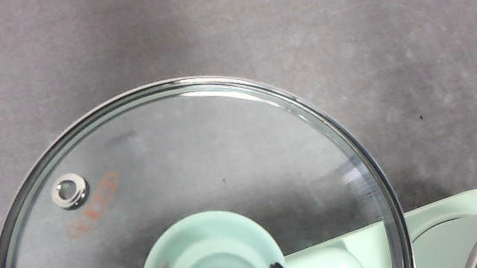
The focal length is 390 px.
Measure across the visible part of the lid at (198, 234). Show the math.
Physical size ≈ 15.8 cm
Edges: (2, 234), (406, 234)
Apparent size = 406 − 2 = 404 px
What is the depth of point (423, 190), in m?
0.404
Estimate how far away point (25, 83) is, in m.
0.381
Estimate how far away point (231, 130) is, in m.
0.393
